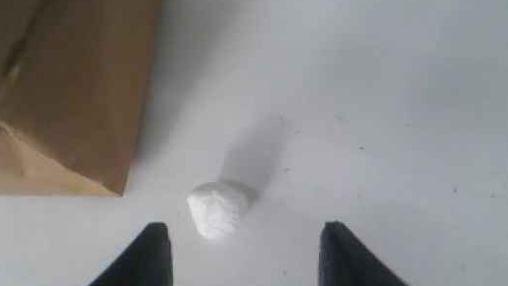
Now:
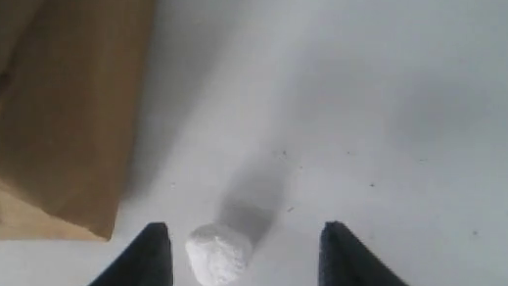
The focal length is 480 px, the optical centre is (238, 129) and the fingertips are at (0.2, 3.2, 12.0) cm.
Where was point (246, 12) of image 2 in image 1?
out of view
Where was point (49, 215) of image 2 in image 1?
[66, 169]
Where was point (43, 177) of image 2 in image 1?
[60, 134]
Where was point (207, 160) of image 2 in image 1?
[211, 125]
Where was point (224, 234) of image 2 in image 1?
[222, 189]
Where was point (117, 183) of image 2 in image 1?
[128, 144]
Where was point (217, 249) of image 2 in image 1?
[215, 201]
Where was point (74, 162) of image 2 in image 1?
[87, 122]
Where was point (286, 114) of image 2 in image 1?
[285, 85]
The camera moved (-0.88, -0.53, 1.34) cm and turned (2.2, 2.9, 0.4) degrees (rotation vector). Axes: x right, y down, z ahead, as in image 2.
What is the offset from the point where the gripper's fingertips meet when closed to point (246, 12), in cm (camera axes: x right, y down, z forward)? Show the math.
Match in image 1: out of view, so can't triangulate
Depth by eye ≈ 20.1 cm
Right of the camera = (x - centre x) * depth / focal length = (246 - 238) * 20.1 / 480 = 0.3 cm
Down from the camera = (y - centre y) * depth / focal length = (12 - 129) * 20.1 / 480 = -4.9 cm
From the fingertips = (right, down, depth) - fingertips = (0.3, -4.9, 20.1) - (0.2, 3.2, 12.0) = (0.1, -8.1, 8.1) cm
Would closing now pinch that exact spot? no
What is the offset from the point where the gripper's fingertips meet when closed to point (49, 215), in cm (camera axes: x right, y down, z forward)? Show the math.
Match in image 1: (66, 169)
Lens distortion: small
With the camera's turn undone = (66, 169) rotated by (-2.2, -2.9, -0.4) degrees = (38, 190)
Disparity in y = 190 - 215 = -25 px
Pixels from centre = 190 - 129 = 61 px
Depth = (focal length * move down - pixels from centre * move ahead) / disparity = (480 * (-0.53) - 61 * 1.34) / (-25) = (-254.4 - 81.74) / (-25) = -336.14 / (-25) = 13.4 cm
Right of the camera = (x - centre x) * depth / focal length = (49 - 238) * 13.4 / 480 = -5.3 cm
Down from the camera = (y - centre y) * depth / focal length = (215 - 129) * 13.4 / 480 = 2.4 cm
From the fingertips = (right, down, depth) - fingertips = (-5.3, 2.4, 13.4) - (0.2, 3.2, 12.0) = (-5.5, -0.8, 1.4) cm
Would closing now pinch that exact spot? no
